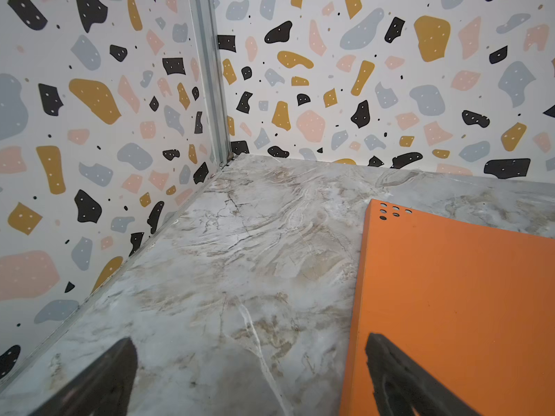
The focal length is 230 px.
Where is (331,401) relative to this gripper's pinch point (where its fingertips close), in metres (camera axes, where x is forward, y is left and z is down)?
(0.075, -0.050, 0.074)

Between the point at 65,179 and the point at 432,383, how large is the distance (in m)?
0.348

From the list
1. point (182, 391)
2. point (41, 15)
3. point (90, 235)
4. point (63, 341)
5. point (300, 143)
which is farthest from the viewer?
point (300, 143)

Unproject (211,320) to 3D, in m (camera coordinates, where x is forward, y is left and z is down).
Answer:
(0.212, 0.063, 0.101)

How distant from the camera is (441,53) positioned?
39.2 centimetres

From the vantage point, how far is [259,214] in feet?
1.129

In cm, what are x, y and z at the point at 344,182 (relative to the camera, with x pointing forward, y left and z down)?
(41.7, -11.2, -3.9)

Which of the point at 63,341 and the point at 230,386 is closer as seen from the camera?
the point at 230,386

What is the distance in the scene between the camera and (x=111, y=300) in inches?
8.93

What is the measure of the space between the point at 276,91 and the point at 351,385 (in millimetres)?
457

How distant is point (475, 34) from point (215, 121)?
1.432ft

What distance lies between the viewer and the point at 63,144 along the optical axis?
24.0cm

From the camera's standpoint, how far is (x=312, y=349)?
0.194 m

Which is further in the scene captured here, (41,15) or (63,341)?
(41,15)

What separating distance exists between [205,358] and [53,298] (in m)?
0.211

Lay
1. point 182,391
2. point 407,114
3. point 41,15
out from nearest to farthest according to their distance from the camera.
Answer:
point 182,391 → point 41,15 → point 407,114

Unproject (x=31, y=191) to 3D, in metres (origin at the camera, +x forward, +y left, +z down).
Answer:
(0.215, 0.256, -0.017)

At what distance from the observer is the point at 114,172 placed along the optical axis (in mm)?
302

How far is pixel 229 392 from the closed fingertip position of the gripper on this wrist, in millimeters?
110

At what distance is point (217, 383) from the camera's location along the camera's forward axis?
0.171 metres

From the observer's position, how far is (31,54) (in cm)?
20.8

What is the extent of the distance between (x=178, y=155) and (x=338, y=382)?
0.404 meters

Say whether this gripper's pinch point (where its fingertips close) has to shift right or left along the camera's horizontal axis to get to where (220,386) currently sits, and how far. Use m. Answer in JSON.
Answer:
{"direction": "left", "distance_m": 0.033}

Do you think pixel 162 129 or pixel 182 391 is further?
pixel 162 129

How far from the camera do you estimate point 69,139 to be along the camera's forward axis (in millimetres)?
246

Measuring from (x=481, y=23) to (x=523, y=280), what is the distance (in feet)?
1.077

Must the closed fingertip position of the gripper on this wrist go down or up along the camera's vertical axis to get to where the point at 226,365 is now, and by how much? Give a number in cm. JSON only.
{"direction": "down", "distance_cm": 6.6}
